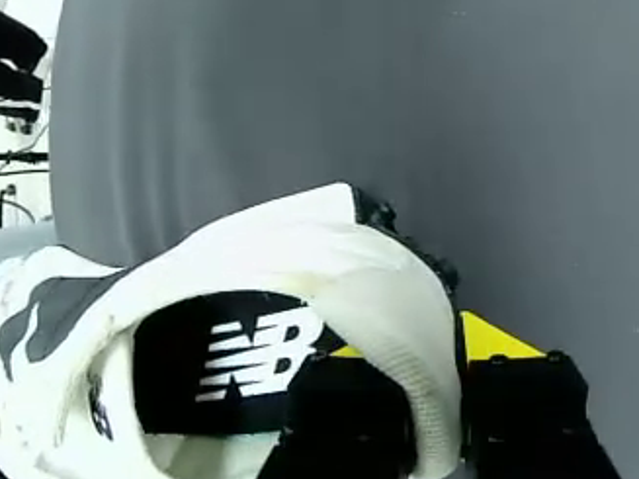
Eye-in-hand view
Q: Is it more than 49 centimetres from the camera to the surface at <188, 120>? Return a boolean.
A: false
